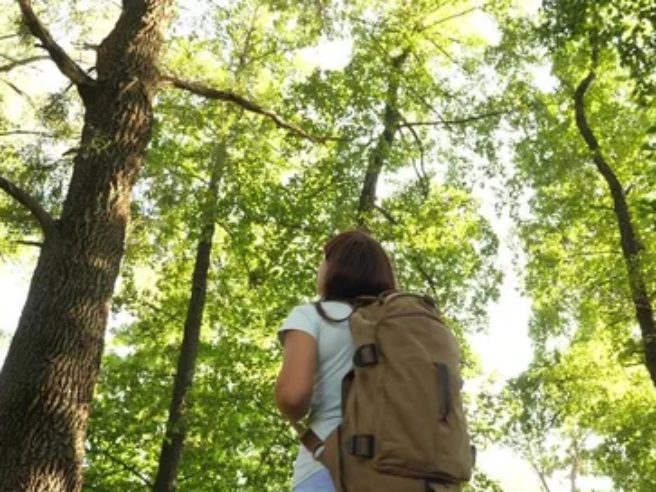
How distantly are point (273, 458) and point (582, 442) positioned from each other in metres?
15.0

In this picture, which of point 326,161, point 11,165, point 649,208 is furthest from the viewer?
point 326,161

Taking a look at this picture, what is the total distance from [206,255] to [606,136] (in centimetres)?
746

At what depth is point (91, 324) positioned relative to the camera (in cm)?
488

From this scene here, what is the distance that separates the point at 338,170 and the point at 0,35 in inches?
221

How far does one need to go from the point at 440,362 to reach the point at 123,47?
448 cm

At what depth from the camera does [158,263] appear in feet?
48.2

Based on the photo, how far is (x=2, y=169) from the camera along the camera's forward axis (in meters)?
9.24

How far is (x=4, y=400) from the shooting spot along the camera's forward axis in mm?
4485

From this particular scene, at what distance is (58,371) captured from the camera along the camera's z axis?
4618 mm

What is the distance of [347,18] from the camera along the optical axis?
36.7 ft

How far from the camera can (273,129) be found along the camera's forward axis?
13524mm

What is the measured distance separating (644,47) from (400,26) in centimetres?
589

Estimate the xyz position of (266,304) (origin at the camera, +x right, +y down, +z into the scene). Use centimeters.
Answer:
(-99, 95, 1365)

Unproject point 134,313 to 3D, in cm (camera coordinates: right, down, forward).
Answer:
(-339, 120, 1499)

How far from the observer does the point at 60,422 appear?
4.49m

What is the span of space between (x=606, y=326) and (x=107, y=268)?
38.9 ft

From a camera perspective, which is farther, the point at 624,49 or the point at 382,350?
the point at 624,49

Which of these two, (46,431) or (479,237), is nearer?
(46,431)

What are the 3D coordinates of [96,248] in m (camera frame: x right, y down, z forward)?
(-1.39, 0.02, 5.16)

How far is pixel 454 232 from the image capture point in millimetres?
14108

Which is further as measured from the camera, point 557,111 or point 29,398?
point 557,111

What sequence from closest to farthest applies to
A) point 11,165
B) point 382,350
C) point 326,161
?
point 382,350, point 11,165, point 326,161
